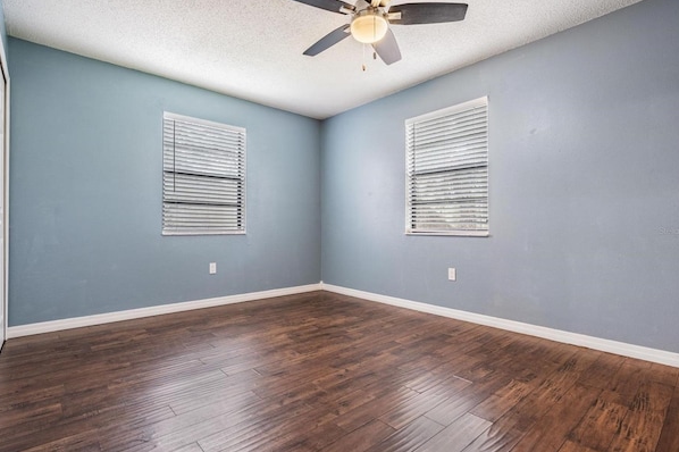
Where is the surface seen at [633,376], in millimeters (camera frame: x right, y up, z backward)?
(1842, -945, -2169)

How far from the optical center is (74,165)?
10.5 feet

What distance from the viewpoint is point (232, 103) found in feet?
14.2

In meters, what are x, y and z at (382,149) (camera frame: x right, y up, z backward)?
(0.54, 0.97, -4.39)

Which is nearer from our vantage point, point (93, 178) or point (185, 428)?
point (185, 428)

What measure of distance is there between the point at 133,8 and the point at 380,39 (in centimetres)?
185

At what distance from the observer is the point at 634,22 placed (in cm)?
256

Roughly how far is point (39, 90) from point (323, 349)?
3.36 m

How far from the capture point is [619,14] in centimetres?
262

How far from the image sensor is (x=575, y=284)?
2.78 meters

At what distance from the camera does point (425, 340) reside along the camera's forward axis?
9.35 feet

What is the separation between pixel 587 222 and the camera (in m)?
2.73

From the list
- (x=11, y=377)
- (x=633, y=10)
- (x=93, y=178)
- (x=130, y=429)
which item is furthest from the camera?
(x=93, y=178)

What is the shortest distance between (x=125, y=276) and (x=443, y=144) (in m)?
3.59

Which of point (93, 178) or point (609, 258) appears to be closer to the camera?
point (609, 258)

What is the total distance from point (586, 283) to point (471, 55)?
7.39 feet

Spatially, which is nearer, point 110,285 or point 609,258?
point 609,258

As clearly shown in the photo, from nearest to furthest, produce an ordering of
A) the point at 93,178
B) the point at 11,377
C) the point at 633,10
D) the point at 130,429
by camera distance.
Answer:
1. the point at 130,429
2. the point at 11,377
3. the point at 633,10
4. the point at 93,178

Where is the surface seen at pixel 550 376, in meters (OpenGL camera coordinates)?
(1.32, -0.94, -2.16)

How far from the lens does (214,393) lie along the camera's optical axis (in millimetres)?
1908

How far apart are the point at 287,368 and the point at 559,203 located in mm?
2521

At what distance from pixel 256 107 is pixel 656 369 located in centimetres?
465

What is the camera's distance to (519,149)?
3.14m
